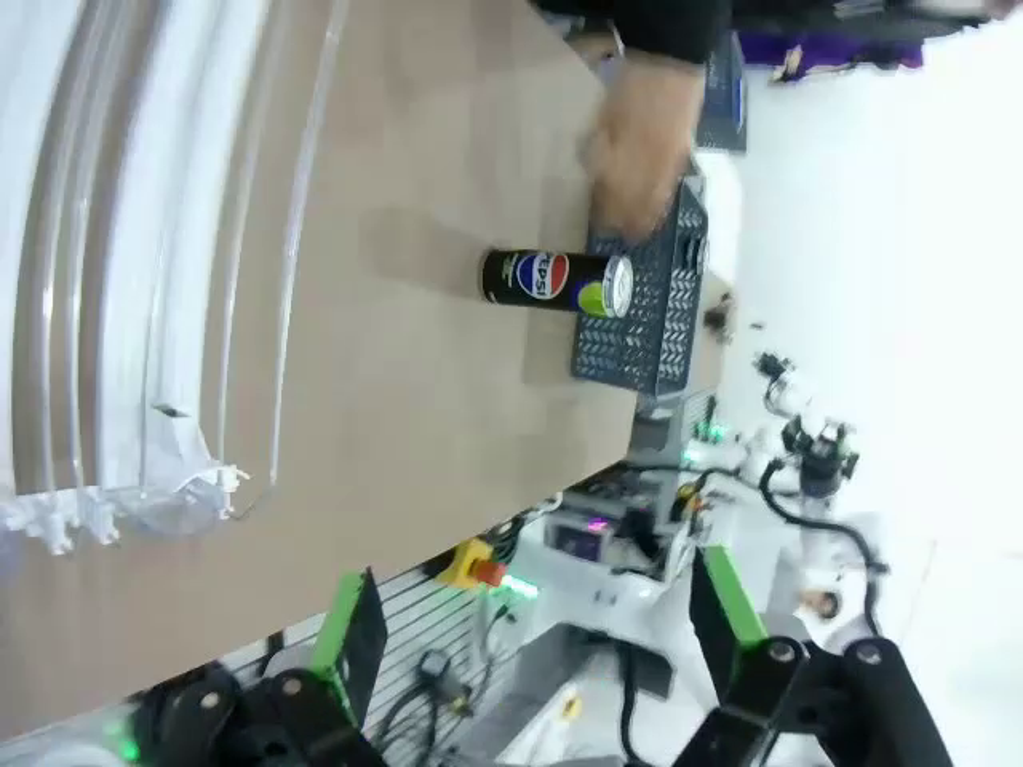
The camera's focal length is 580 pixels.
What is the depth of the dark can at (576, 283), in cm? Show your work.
Physical span ≈ 14.4 cm
Edge pixels: (482, 277), (632, 288)
Apparent span = √((632 − 482)² + (288 − 277)²) = 150 px
Distance from the camera = focal length × physical span ÷ apparent span = 580 × 14.4 ÷ 150 = 55.7 cm
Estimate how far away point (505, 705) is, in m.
1.214
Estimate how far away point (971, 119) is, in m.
3.019
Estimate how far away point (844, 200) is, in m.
3.657
